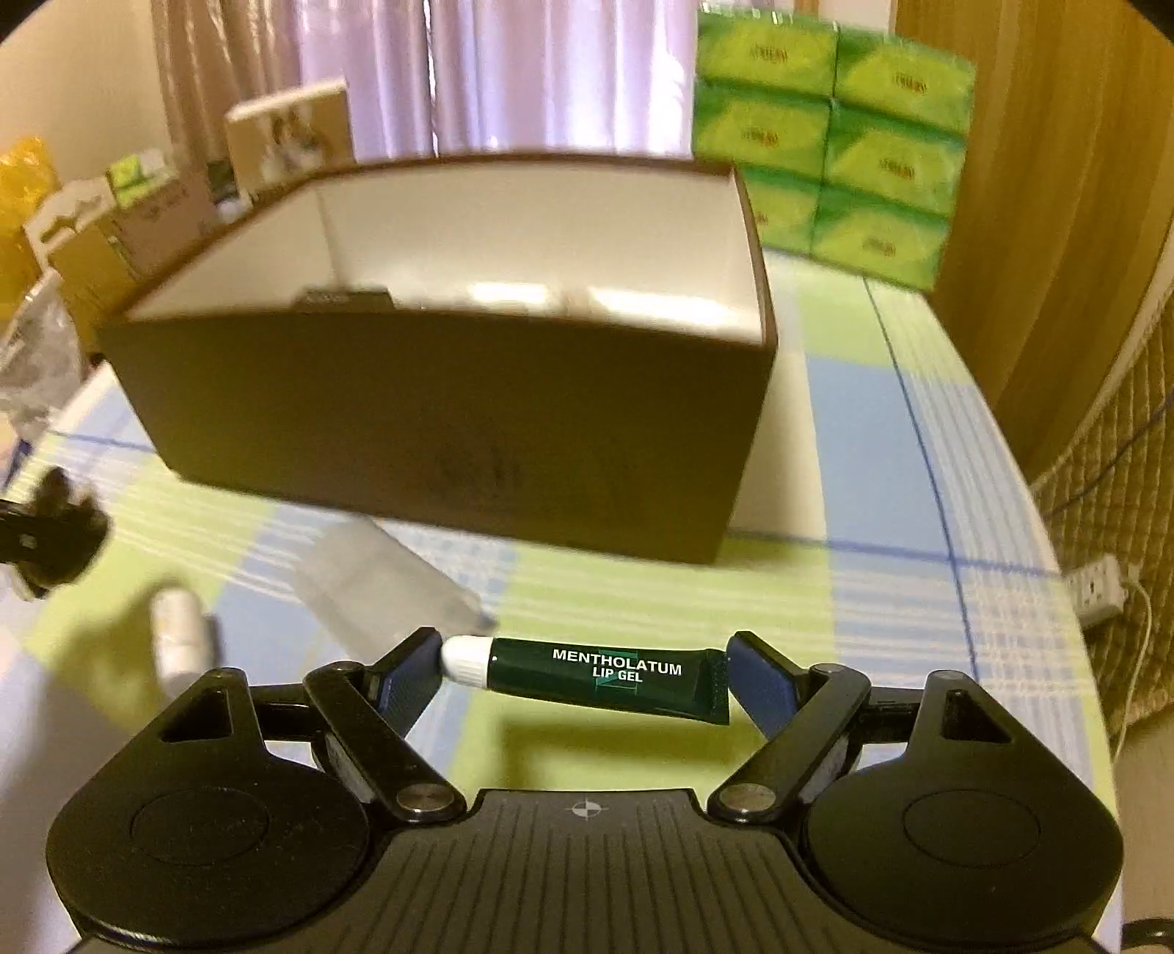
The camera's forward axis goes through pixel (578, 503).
Determine the vector, in centimetres, from the camera's origin to the dark green lip gel tube, with components along x right, y down, z forward. -> (2.3, 4.0, 12.0)
